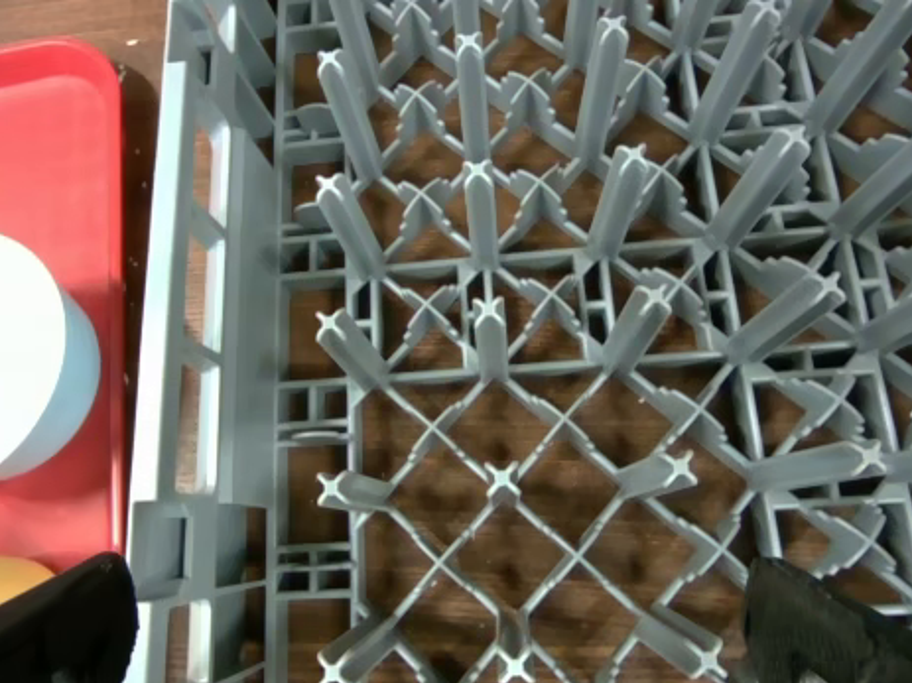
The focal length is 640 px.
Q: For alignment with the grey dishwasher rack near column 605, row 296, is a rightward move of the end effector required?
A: Yep.
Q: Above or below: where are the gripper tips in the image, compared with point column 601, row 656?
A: Above.
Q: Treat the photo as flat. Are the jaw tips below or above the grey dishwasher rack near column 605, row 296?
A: Below.
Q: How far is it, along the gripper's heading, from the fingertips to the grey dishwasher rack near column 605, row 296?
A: 19.5 centimetres.
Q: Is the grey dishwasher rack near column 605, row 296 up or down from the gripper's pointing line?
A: Down.
